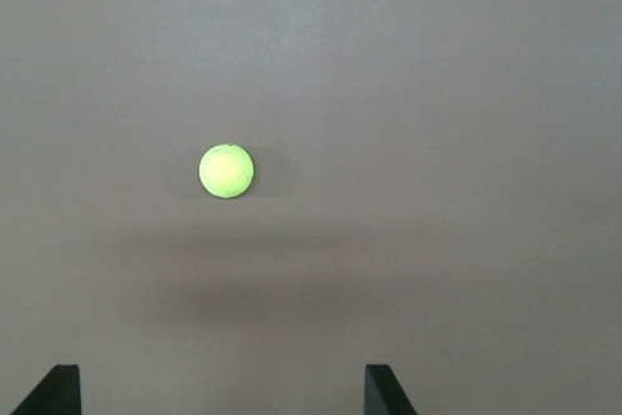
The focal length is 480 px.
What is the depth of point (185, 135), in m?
0.62
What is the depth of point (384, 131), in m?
0.61
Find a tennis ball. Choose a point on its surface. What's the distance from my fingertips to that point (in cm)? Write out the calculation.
Where the fingertips would meet: at (224, 372), depth ≈ 16.4 cm
Tennis ball: at (227, 165), depth ≈ 56.9 cm
Forward = object depth - fingertip depth = 56.9 - 16.4 = 40.5 cm
Right of the fingertips ≈ -2.1 cm
Down from the fingertips ≈ -9.1 cm
Distance = sqrt(forward^2 + right^2 + down^2) = sqrt(40.5^2 + (-2.1)^2 + (-9.1)^2) = 41.6 cm
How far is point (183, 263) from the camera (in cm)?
64.7
